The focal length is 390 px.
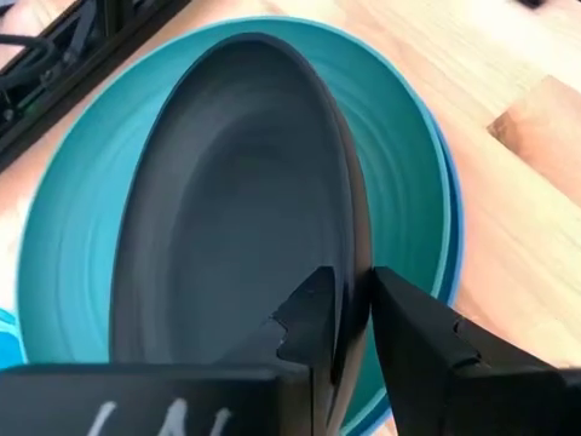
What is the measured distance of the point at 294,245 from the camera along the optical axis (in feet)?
0.424

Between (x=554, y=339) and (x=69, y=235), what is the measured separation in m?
0.283

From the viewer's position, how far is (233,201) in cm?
15.6

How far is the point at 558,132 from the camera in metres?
0.192

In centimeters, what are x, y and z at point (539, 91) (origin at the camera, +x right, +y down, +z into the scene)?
(13.5, -6.9, 20.1)

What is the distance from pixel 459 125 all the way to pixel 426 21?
7.7cm

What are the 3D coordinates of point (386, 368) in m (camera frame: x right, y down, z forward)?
(0.022, 0.035, 0.089)

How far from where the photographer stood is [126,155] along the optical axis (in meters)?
0.271

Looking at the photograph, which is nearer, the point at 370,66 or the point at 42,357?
the point at 370,66

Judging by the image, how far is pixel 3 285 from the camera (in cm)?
30.5

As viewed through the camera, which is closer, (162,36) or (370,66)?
(370,66)

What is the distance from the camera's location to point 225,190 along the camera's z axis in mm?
160

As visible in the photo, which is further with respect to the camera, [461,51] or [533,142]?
[461,51]

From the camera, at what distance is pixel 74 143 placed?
258mm

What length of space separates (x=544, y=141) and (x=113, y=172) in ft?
0.862

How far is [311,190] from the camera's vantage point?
127 millimetres

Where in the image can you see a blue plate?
(453, 216)

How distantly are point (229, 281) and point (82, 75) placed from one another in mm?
269
